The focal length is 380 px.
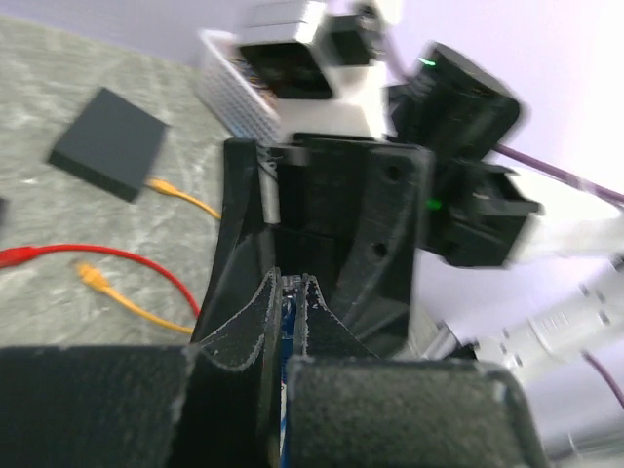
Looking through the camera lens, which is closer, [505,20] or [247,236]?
[247,236]

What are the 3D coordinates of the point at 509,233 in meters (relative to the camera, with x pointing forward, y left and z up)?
(0.260, -0.136, 0.002)

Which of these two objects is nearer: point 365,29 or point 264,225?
point 365,29

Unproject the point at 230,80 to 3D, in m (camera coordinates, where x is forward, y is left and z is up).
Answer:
(0.641, 0.135, 0.263)

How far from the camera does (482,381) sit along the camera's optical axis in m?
0.032

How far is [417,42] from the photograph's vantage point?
30.19 inches

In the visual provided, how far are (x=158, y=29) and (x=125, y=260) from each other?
471mm

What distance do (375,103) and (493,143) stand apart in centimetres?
9.8

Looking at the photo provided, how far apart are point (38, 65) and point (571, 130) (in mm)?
823

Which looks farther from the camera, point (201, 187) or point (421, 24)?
point (421, 24)

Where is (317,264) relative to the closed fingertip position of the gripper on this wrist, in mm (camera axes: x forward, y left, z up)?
(60, -10, 2)

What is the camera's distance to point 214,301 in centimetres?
18.3

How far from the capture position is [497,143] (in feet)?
0.788

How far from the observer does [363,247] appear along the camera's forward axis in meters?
0.163

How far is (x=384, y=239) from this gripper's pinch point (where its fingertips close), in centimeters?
4.2

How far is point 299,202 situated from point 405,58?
702 millimetres

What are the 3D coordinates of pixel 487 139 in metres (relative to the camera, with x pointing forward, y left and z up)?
(0.234, -0.109, 0.060)

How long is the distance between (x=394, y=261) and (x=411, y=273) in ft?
0.043

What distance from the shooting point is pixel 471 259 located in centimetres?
27.0

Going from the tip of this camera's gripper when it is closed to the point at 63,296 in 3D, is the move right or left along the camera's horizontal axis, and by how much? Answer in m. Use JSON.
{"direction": "left", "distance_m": 0.217}

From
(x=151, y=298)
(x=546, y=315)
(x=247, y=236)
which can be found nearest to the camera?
(x=247, y=236)

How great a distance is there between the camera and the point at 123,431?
0.097ft

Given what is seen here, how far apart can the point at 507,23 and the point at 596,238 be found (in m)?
0.564

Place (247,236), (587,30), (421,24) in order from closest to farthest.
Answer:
(247,236), (587,30), (421,24)

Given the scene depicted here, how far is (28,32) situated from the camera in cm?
51.4

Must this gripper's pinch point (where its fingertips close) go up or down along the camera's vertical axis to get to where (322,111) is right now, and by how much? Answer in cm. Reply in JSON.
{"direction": "up", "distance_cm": 8.1}

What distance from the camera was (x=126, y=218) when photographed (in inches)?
17.28
